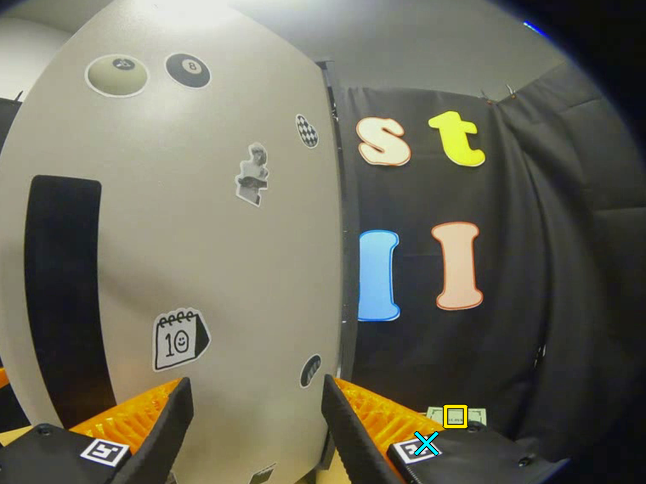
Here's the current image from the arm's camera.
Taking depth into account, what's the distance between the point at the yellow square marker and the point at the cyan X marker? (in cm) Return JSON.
{"value_cm": 59}
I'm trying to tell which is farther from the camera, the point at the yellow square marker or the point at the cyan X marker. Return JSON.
{"value": "point at the yellow square marker"}
